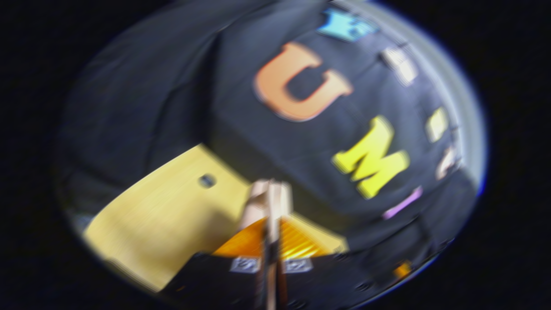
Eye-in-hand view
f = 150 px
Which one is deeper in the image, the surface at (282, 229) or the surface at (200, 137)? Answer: surface at (200, 137)
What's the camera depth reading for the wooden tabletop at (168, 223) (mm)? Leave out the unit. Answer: 212
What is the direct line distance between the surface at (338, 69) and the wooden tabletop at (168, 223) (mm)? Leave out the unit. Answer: 705
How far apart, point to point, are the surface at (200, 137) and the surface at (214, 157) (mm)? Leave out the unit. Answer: 106
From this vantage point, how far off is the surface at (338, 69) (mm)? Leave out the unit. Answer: 387
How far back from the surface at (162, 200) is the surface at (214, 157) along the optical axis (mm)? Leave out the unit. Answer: 286
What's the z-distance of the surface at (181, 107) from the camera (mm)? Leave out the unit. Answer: 422
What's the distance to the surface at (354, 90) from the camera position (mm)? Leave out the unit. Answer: 411
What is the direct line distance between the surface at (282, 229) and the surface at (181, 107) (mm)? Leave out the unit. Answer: 548
